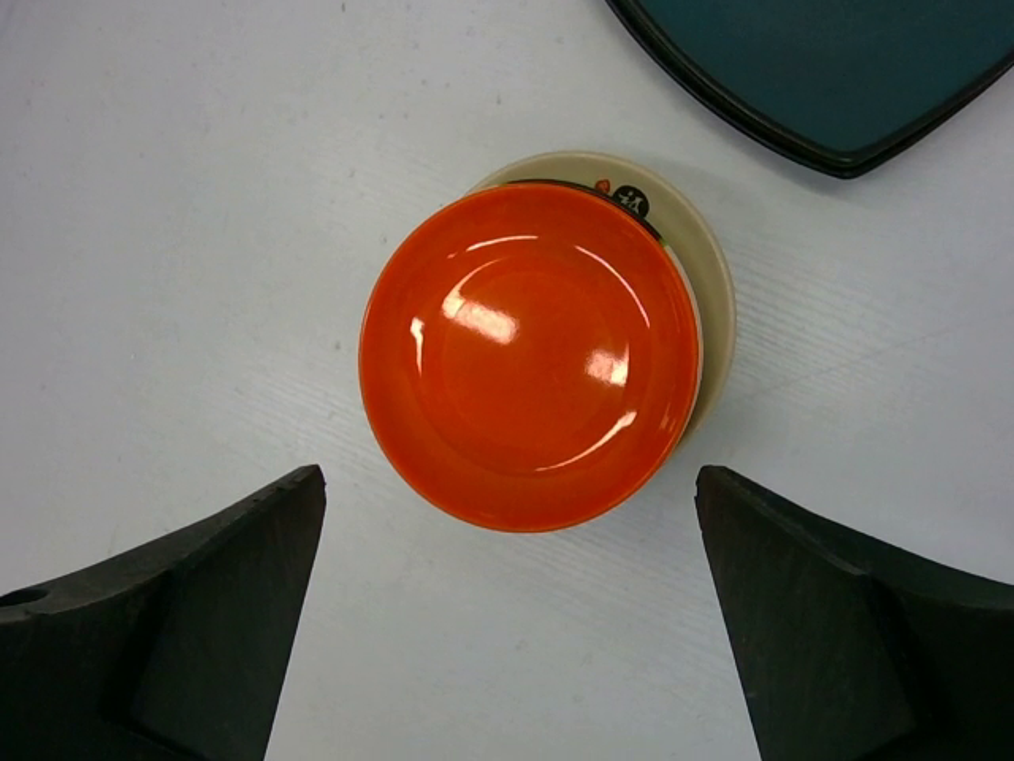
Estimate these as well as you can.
Where in the image can you see the orange-red plate?
[528, 352]
Find the cream plate and give the pixel.
[716, 294]
